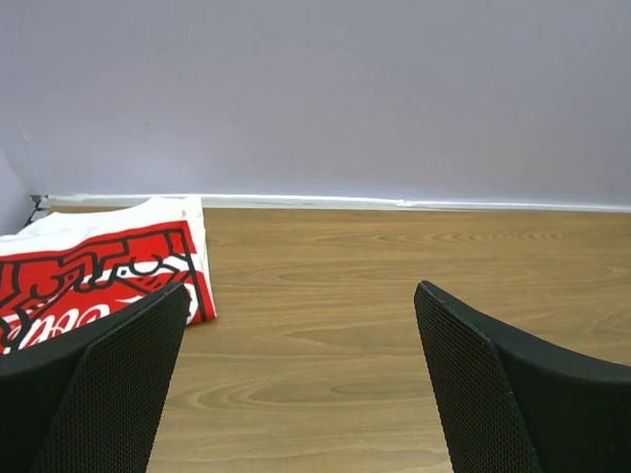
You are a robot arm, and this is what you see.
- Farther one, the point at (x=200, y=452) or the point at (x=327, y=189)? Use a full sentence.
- Seen from the camera, of the point at (x=200, y=452) and the point at (x=327, y=189) the further one is the point at (x=327, y=189).
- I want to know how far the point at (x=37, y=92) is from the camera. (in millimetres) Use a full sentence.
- The point at (x=37, y=92) appears at a camera distance of 530 millimetres.
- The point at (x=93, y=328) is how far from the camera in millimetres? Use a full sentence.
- The camera is separated from the point at (x=93, y=328) by 99 millimetres.
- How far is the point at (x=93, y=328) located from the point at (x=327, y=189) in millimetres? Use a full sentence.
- The straight-line distance between the point at (x=93, y=328) and the point at (x=327, y=189) is 604 millimetres.
